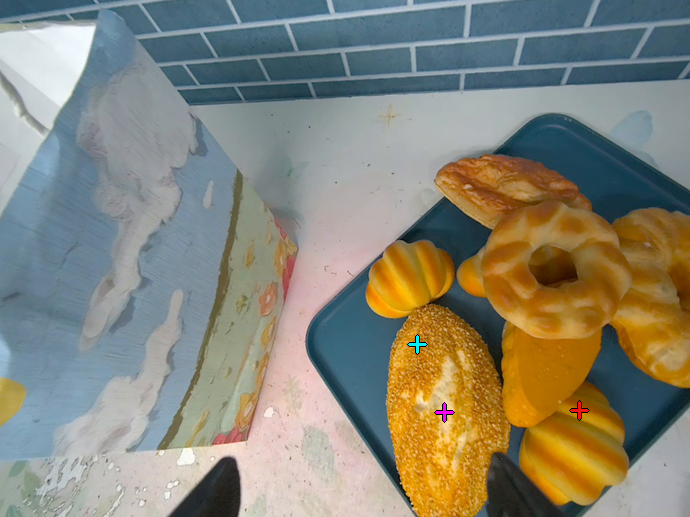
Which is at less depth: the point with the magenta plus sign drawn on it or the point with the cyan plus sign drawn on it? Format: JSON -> {"value": "point with the magenta plus sign drawn on it"}
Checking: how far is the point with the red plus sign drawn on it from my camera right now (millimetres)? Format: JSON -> {"value_mm": 242}
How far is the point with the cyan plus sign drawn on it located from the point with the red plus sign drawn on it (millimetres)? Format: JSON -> {"value_mm": 130}
